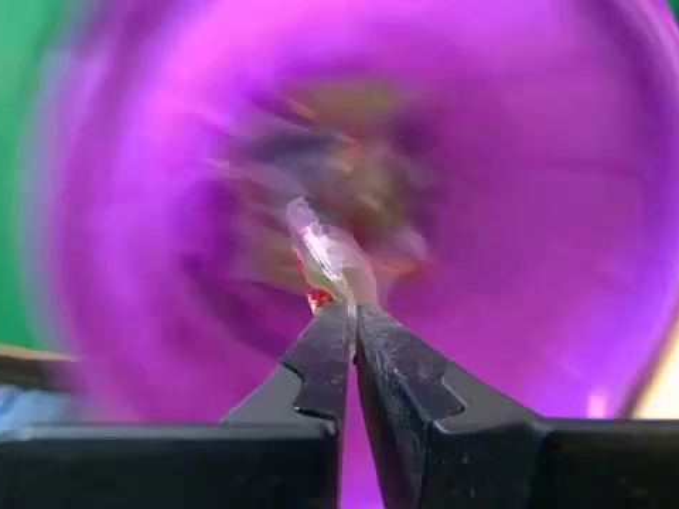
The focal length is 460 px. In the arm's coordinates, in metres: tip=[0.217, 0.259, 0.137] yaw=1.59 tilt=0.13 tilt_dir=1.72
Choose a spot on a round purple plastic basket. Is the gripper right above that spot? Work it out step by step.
Round purple plastic basket: pixel (550, 84)
Where the gripper would land: (310, 217)
Offset right in the picture ≈ 0.066 m
Offset up in the picture ≈ 0.056 m
Picture right, in the arm's axes = (cos(yaw), sin(yaw)) = (cos(1.59), sin(1.59)) = (-0.019, 1.000)
Picture up, in the arm's axes = (-sin(yaw), cos(yaw)) = (-1.000, -0.019)
Move = offset right × picture right + offset up × picture up = 0.066 × (-0.019, 1.000) + 0.056 × (-1.000, -0.019) = (-0.057, 0.065) m
Goal = tip + move = (0.217, 0.259) + (-0.057, 0.065) = (0.160, 0.324) m
Distance to move = √((-0.057)² + 0.065²) = 0.086 m
Lined up (within 0.02 m)? 0.086 ≥ 0.02, so no
